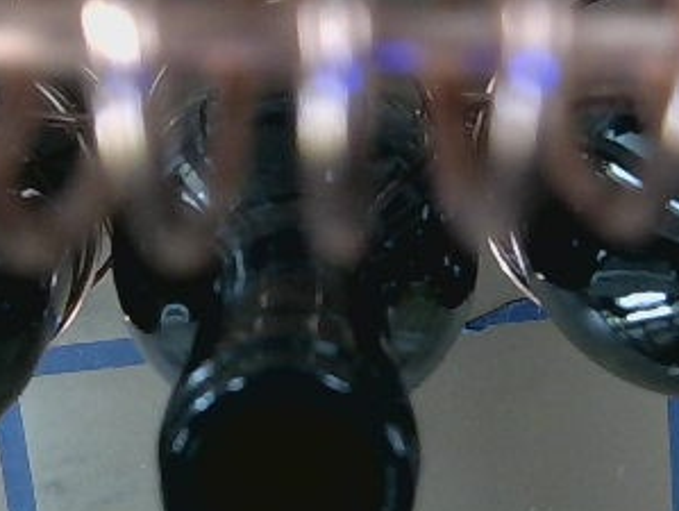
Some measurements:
Q1. What depth would a depth sensor at the camera report for the surface at x=271, y=307, in inches? Digits only.
A1. 4.9

Q2. I want to know how far the surface at x=78, y=37 is from the camera. Answer in inches. Digits only.
A2. 5.0

Q3. Which one's nearer, the surface at x=616, y=364 or the surface at x=182, y=416?
A3. surface at x=182, y=416

Q4. Is the surface at x=548, y=389 more distant from the camera than 7 in?
A4. yes

Q5. For this image, determine the depth of the surface at x=325, y=103. Answer in inches. Digits only.
A5. 5.0

Q6. What's the as-the-crow-flies distance from the surface at x=548, y=389 to the surface at x=78, y=37, in inches? Digits only.
A6. 11.0

Q7. Depth estimate for the surface at x=661, y=53, please. Answer in inches. Digits only.
A7. 5.7

